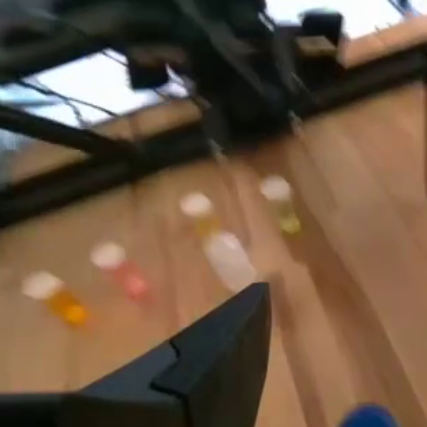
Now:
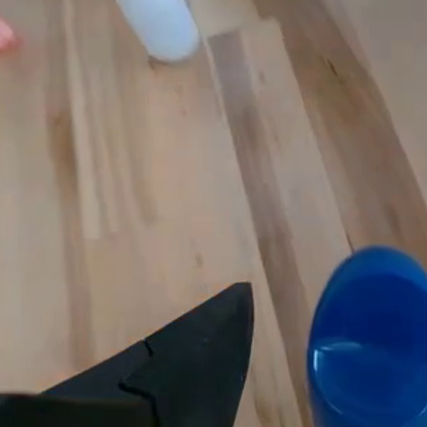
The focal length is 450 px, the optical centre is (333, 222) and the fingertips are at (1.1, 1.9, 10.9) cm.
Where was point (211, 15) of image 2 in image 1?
[263, 261]
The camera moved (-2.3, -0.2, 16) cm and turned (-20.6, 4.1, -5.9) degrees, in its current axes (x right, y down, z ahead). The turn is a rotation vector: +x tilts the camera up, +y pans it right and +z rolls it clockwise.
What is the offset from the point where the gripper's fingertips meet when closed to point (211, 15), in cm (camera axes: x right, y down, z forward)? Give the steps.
Same point in image 1: (263, 261)
Lens distortion: small
Without the rotation = (263, 261) rotated by (20.6, -4.1, 5.9) degrees = (231, 86)
Shift in y = 86 − 15 = 71 px
Pixels from centre = 86 − 222 = -136 px
Depth = (focal length × move down − pixels from centre × move ahead) / shift = (450 × (-0.2) − (-136) × 16) / 71 = (-90 − (-2176)) / 71 = 2086 / 71 = 29.4 cm
Right of the camera = (x − centre x) × depth / focal length = (211 − 333) × 29.4 / 450 = -8.0 cm
Down from the camera = (y − centre y) × depth / focal length = (15 − 222) × 29.4 / 450 = -13.5 cm
From the fingertips = (right, down, depth) − fingertips = (-8.0, -13.5, 29.4) − (1.1, 1.9, 10.9) = (-9.1, -15.4, 18.5) cm
Would the fingertips close on that exact spot? no
